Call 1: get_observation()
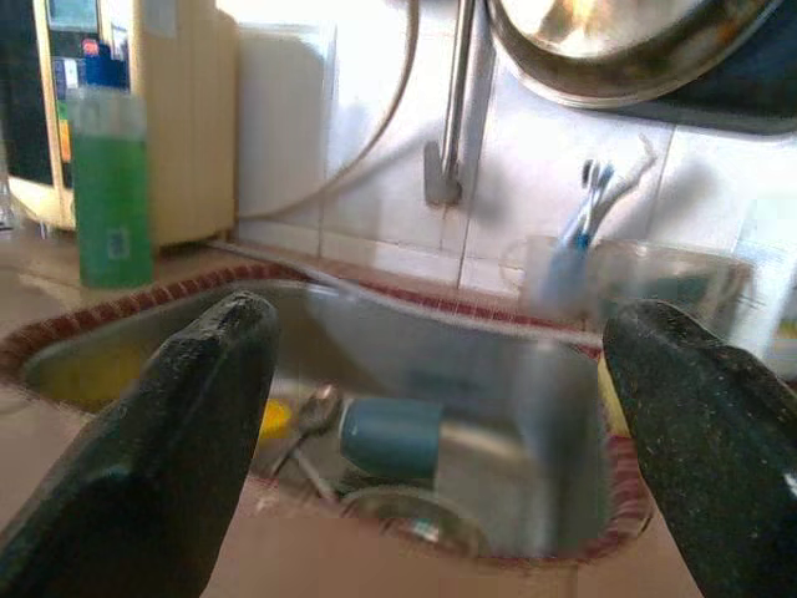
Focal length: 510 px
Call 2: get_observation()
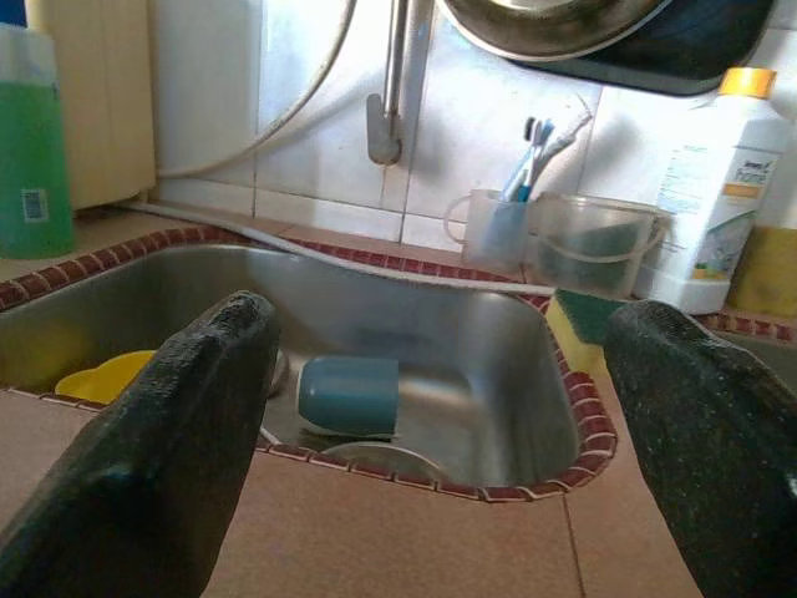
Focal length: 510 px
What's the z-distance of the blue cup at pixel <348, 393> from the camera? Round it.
~46 centimetres

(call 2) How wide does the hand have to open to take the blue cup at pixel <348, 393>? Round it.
~9 centimetres

